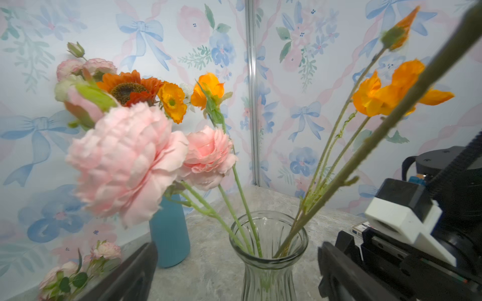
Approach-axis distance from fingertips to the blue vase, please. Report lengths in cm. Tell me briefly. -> 24.9 centimetres forward.
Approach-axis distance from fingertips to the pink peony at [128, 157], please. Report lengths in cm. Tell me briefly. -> 2.0 centimetres forward.
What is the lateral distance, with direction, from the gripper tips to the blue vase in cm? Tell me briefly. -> Just about 17.2 centimetres to the left.
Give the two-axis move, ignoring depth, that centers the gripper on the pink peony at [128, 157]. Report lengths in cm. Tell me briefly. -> Move 5.8 centimetres to the left and 4.6 centimetres up.
